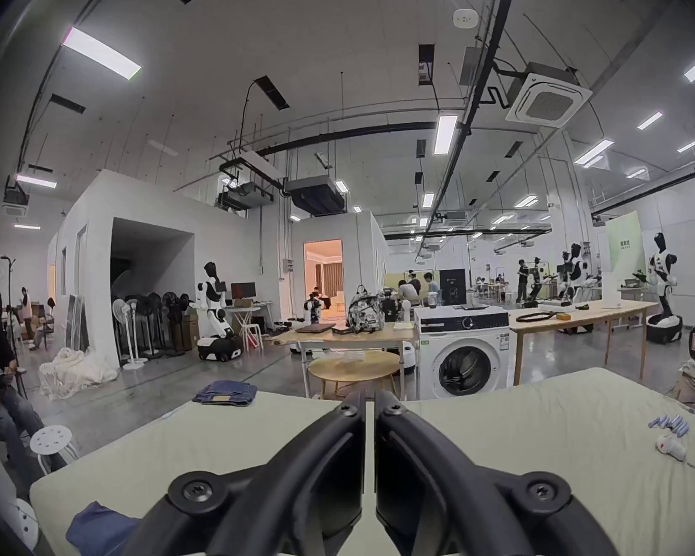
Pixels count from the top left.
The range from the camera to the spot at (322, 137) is twelve feet.
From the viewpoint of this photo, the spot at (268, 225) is twenty-one feet away.
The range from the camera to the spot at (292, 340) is five feet.
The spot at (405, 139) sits twenty feet from the camera.
